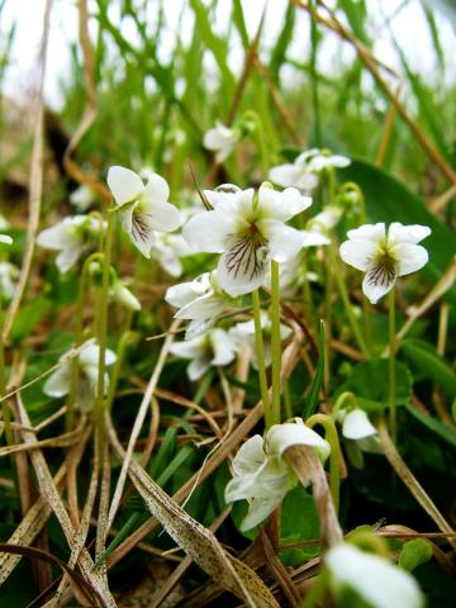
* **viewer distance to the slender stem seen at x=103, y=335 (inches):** 6.1
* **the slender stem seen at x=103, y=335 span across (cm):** 0.1
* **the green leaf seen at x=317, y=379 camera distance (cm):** 13.3
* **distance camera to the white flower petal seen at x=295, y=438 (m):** 0.118
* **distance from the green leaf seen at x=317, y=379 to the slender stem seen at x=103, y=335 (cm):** 3.9
